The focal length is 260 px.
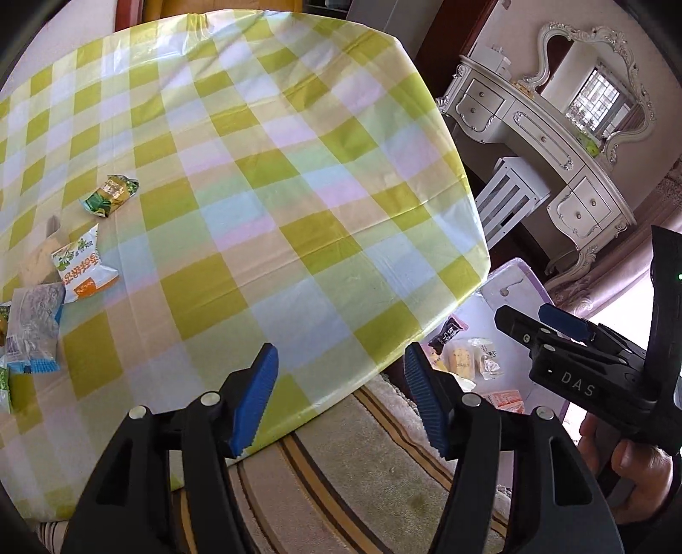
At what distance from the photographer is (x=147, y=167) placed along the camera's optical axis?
0.217m

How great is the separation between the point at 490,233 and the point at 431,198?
1026 millimetres

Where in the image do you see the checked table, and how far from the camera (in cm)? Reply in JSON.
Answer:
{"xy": [264, 204], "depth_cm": 23.3}

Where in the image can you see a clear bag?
[36, 328]

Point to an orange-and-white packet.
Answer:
(81,266)

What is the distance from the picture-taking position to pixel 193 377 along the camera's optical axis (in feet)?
0.485

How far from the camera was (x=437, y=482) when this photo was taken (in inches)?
4.67

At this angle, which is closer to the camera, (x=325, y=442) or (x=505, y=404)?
(x=325, y=442)

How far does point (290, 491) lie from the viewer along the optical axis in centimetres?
11.1

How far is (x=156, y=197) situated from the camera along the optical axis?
0.667ft

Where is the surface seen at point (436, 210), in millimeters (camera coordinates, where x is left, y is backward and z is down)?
(-113, -293, -87)

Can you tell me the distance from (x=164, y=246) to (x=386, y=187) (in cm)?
24.3

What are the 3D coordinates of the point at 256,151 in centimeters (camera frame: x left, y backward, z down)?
(9.9, -26.5, -15.2)

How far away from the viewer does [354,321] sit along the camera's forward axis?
0.663ft

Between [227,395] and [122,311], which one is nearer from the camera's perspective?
[227,395]

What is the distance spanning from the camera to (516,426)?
0.205 ft

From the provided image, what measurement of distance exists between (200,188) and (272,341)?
0.556 ft

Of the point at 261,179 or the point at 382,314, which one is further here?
the point at 261,179

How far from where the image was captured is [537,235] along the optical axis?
1397mm

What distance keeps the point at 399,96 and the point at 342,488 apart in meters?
0.386
